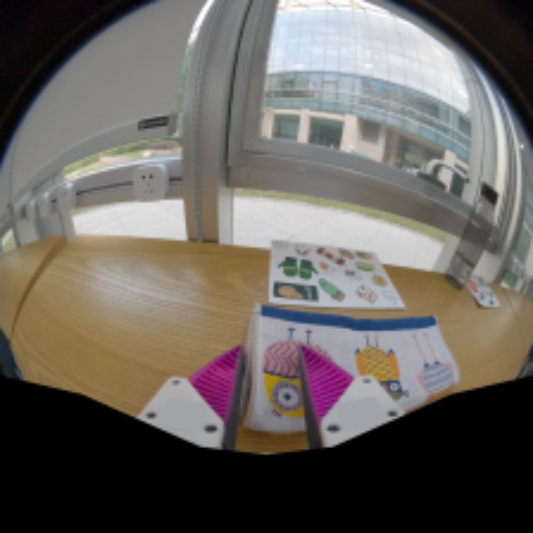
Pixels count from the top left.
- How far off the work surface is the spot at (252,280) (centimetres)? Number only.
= 0.0
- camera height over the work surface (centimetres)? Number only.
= 19.5
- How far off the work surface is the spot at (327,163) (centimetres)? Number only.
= 14.8
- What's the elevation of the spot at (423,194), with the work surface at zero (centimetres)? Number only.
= 14.4
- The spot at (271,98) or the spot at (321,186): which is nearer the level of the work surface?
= spot at (321,186)
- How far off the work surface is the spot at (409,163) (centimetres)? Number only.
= 19.8
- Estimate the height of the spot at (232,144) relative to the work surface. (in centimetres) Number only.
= 16.6
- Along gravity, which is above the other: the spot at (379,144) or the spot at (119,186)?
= spot at (379,144)
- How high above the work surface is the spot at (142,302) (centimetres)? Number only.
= 0.0
